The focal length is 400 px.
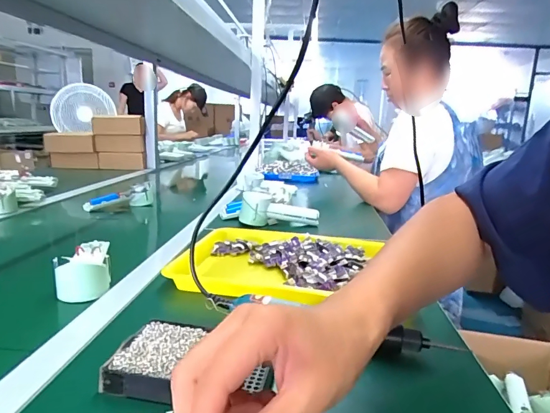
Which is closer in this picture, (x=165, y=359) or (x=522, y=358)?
(x=165, y=359)

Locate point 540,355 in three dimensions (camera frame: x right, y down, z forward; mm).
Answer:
(655, 368, 991)

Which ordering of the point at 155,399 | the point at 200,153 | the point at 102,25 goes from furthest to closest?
the point at 200,153, the point at 102,25, the point at 155,399

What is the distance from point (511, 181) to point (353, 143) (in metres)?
2.306

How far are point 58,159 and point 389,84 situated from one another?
4.233ft

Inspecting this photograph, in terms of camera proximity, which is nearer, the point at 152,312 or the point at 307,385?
the point at 307,385

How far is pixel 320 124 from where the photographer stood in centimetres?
250.3

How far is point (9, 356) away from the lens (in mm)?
397

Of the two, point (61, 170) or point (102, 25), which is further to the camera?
point (61, 170)

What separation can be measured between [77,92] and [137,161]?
30.59 inches

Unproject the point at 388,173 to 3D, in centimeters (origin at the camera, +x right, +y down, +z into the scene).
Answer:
(30.9, -8.9, 109.3)

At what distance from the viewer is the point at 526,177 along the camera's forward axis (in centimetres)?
33.3

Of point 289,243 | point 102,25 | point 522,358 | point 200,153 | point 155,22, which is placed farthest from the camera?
point 200,153

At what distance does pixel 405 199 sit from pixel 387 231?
0.353ft

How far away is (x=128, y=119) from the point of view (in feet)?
5.258

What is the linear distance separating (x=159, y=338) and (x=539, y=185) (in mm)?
355

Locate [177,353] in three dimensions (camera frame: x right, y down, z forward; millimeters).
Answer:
(-88, 134, 365)

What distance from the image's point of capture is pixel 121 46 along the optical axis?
4.468ft

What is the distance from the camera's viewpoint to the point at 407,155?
3.806ft

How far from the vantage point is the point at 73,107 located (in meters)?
2.156

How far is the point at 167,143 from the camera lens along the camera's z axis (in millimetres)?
2332

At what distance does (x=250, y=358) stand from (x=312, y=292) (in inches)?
11.25

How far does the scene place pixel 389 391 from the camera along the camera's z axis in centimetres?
39.1
